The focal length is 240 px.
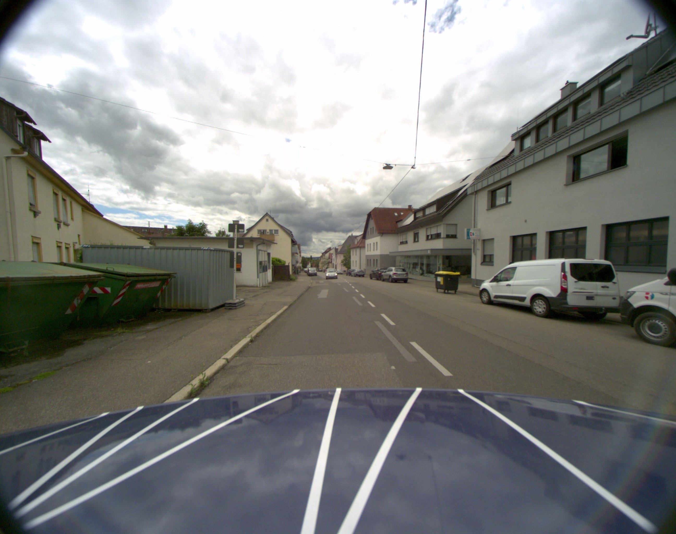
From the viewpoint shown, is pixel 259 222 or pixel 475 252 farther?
pixel 259 222

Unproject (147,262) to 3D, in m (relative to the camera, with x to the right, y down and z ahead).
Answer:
(-6.21, -0.24, 7.68)

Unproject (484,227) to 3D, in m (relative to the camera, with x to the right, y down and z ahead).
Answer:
(10.10, -2.92, 16.46)

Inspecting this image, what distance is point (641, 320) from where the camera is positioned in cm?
504

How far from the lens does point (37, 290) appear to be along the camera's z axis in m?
3.88

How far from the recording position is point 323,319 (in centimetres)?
795

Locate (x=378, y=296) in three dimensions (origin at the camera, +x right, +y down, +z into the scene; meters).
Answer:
(2.28, 1.56, 14.03)

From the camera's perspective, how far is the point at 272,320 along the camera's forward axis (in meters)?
7.53

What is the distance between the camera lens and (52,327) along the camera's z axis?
4.52m

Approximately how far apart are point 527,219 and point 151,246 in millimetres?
29081

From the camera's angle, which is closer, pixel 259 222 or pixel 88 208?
pixel 88 208

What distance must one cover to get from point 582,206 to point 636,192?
5.84 ft

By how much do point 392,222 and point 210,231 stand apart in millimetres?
31257

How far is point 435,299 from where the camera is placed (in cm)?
1235

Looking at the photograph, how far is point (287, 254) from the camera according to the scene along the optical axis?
5287 centimetres

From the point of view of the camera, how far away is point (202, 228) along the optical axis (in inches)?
971

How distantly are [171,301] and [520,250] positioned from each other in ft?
56.2

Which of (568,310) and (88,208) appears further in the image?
(88,208)

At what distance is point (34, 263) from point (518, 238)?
969 inches

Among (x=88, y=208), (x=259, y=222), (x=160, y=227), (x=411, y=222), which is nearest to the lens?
(x=88, y=208)

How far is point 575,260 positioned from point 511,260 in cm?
369

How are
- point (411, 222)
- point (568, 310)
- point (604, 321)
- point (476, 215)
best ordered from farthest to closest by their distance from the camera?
point (411, 222) > point (476, 215) > point (604, 321) > point (568, 310)

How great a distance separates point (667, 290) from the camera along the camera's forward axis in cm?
454
